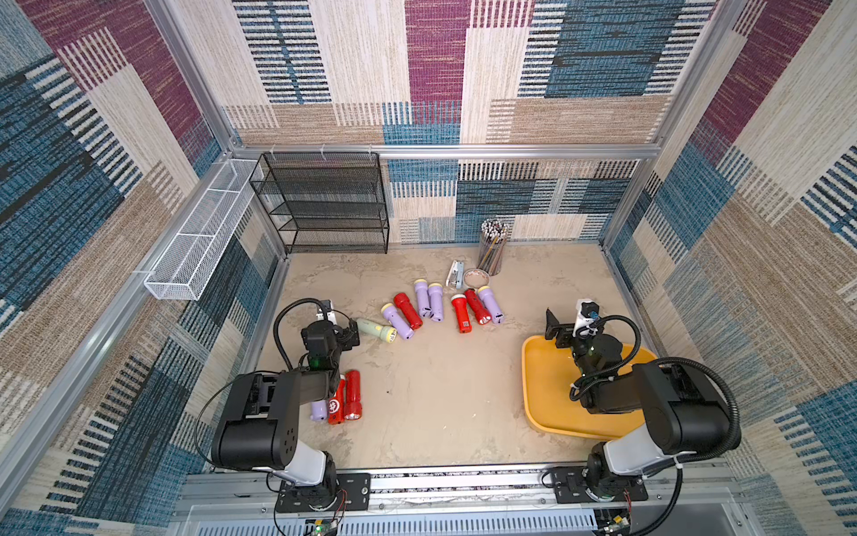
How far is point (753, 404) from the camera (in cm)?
70.5
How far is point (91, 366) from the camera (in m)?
0.541
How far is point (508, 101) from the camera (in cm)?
87.2
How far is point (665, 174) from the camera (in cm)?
95.1
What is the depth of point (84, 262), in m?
0.553
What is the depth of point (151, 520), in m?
0.677
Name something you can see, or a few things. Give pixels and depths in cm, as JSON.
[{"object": "all red flashlight", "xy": [400, 299], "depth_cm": 104.9}, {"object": "white tape roll", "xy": [474, 278], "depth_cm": 112.8}, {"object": "black mesh shelf rack", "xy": [318, 202], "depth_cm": 111.3}]
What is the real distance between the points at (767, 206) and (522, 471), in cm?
74.7
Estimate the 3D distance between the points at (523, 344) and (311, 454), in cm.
55.9
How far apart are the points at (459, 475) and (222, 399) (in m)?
0.655
